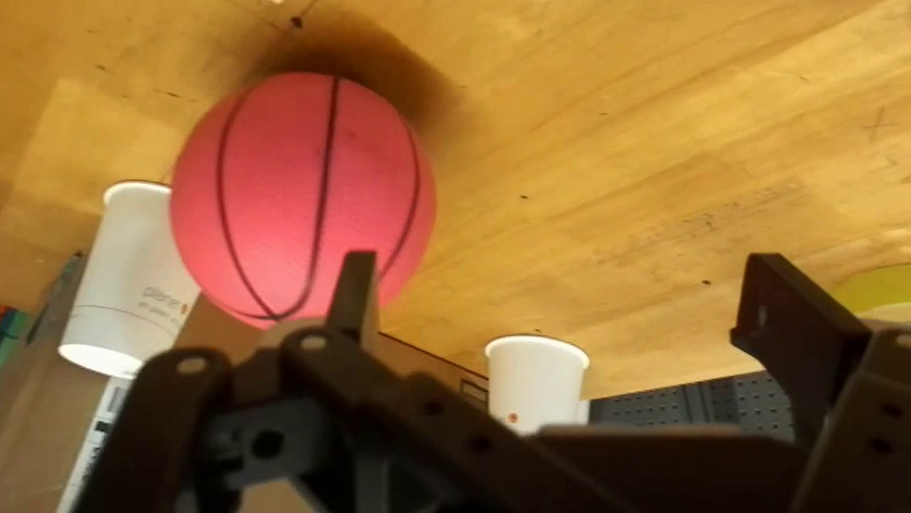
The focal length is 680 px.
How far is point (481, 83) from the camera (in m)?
0.317
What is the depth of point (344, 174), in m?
0.261
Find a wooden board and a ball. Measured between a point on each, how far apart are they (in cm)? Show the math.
Wooden board: at (688, 35), depth: about 27.5 cm
Ball: at (301, 184), depth: about 25.6 cm
Offset in the image plane: about 16.4 cm
Depth offset = 27.5 - 25.6 = 1.9 cm
Total distance = sqrt(offset in the image plane^2 + depth offset^2) = sqrt(16.4^2 + 1.9^2) = 16.5 cm
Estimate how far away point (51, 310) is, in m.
0.522
